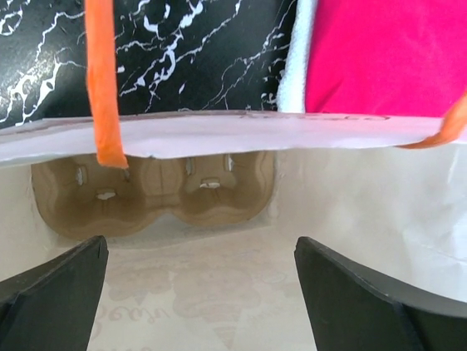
In the photo, the cardboard cup tray at (155,193) is found to the left of the gripper.
Looking down the gripper's axis, the fingertips are behind the cardboard cup tray at (155,193) by 12 cm.
